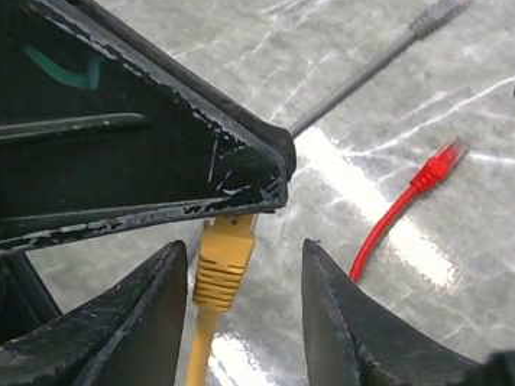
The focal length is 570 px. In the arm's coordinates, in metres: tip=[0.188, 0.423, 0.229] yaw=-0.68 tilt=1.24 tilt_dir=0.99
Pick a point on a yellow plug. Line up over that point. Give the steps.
Yellow plug: pixel (229, 240)
Spot straight below the gripper: (240, 258)
Gap right in the image ≈ 0.000 m
Gap up in the image ≈ 0.001 m
Image right, in the arm's axes = (cos(yaw), sin(yaw)) = (cos(-0.68), sin(-0.68)) = (0.778, -0.629)
Image up, in the arm's axes = (-sin(yaw), cos(yaw)) = (0.629, 0.778)
Move = gap right · image right + gap up · image up = 0.000 · (0.778, -0.629) + 0.001 · (0.629, 0.778) = (0.001, 0.001) m
Target = tip + move = (0.188, 0.423) + (0.001, 0.001) = (0.189, 0.424) m
Distance to move = √(0.001² + 0.001²) = 0.001 m
Lined up already (within 0.02 m)? 0.001 < 0.02, so yes
